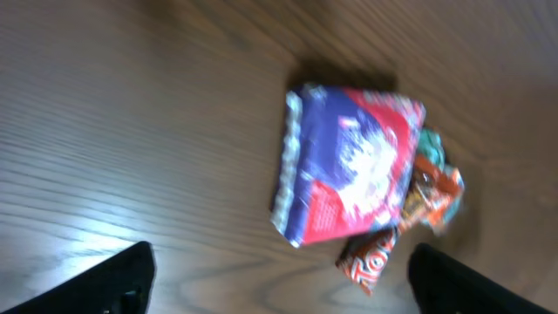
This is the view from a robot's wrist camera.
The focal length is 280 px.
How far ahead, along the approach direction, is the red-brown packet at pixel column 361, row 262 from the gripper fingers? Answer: Looks like 0.165 meters.
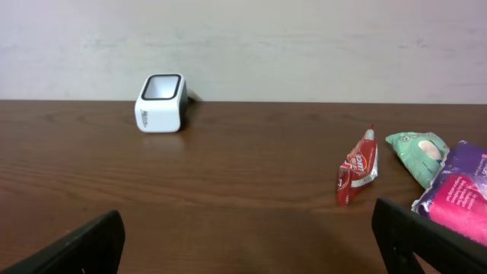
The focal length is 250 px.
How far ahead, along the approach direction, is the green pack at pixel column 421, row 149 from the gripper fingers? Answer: Looks like 0.247 meters.
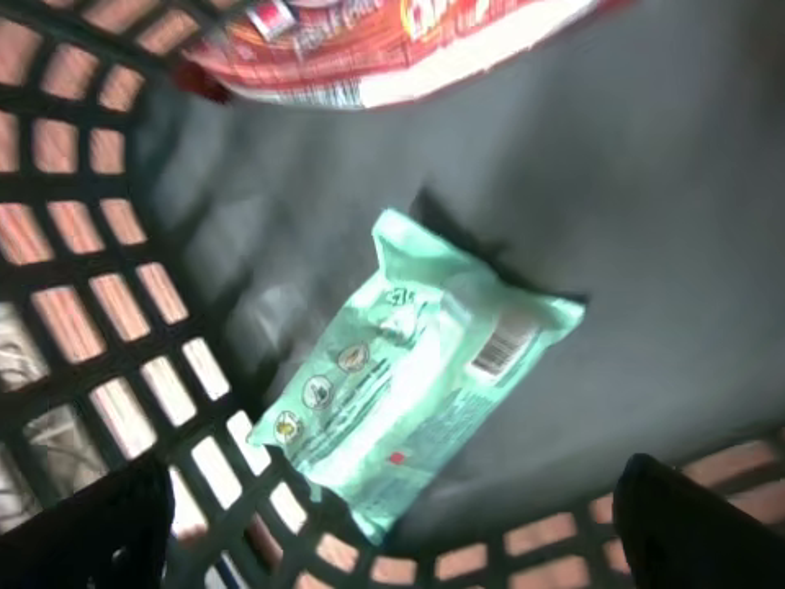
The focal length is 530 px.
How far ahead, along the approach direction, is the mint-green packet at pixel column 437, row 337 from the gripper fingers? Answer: Looks like 0.089 meters.
